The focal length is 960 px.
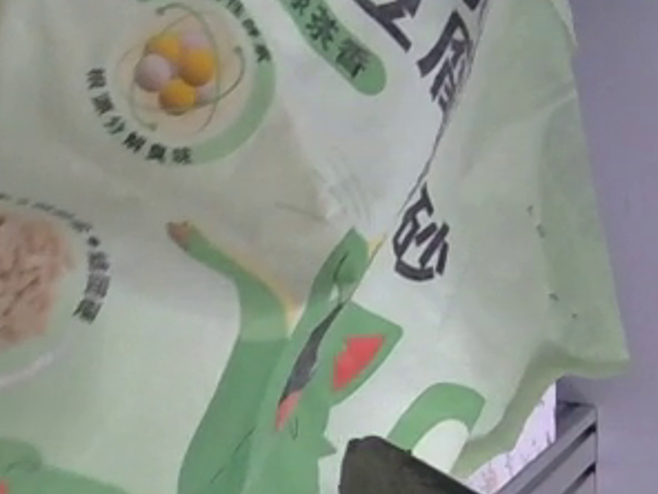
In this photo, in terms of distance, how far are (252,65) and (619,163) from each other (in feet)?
1.732

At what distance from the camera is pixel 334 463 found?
0.862 feet

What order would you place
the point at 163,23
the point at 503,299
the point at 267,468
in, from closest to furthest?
the point at 163,23
the point at 267,468
the point at 503,299

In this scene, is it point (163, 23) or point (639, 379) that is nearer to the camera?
point (163, 23)

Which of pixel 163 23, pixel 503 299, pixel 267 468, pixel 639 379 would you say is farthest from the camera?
pixel 639 379

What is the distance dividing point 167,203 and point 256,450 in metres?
0.058

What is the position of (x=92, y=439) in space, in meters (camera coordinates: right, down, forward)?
(-0.048, 0.039, 0.188)

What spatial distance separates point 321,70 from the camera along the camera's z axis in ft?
0.701

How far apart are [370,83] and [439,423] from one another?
4.56 inches

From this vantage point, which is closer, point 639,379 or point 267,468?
point 267,468

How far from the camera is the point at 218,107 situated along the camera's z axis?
0.203 m

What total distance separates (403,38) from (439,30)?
0.047 ft

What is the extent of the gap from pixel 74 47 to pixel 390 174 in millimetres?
76

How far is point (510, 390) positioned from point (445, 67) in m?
0.128

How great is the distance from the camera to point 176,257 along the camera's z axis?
0.194 m

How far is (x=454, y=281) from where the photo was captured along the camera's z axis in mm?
306

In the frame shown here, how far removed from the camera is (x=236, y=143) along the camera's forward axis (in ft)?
0.670

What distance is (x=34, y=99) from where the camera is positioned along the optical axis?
19.3 centimetres

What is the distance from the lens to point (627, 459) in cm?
72.3

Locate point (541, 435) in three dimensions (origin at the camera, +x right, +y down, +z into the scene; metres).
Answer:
(0.128, 0.119, 0.639)

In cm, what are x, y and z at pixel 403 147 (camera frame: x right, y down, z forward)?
(1.5, -2.2, 23.0)

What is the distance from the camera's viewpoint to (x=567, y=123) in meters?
0.342

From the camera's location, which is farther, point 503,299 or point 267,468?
point 503,299
